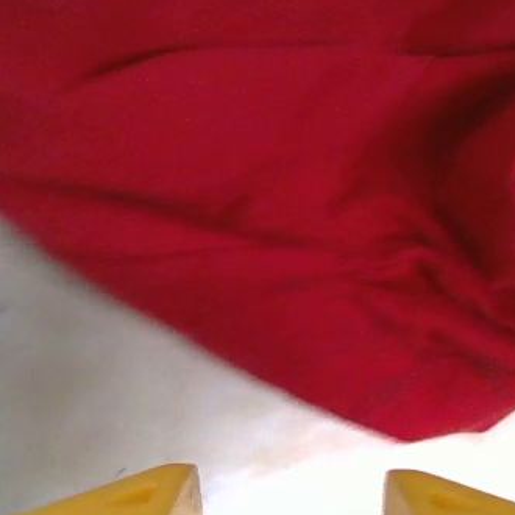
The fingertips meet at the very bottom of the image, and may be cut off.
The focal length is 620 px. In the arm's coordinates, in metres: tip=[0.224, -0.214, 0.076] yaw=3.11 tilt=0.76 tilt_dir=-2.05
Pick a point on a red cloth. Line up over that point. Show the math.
Red cloth: at (408, 147)
Spot straight below the gripper: (195, 463)
Offset right in the picture ~ 0.047 m
Offset up in the picture ~ 0.081 m
Picture right, in the arm's axes = (cos(yaw), sin(yaw)) = (cos(3.11), sin(3.11)) = (-1.000, 0.032)
Picture up, in the arm's axes = (-sin(yaw), cos(yaw)) = (-0.032, -1.000)
Move = offset right * picture right + offset up * picture up = 0.047 * (-1.000, 0.032) + 0.081 * (-0.032, -1.000) = (-0.050, -0.079) m
Target = tip + move = (0.224, -0.214) + (-0.050, -0.079) = (0.174, -0.293) m
Length of the move = sqrt((-0.050)**2 + (-0.079)**2) = 0.093 m
Lined up before moving (within 0.02 m)? 0.093 >= 0.02, so no
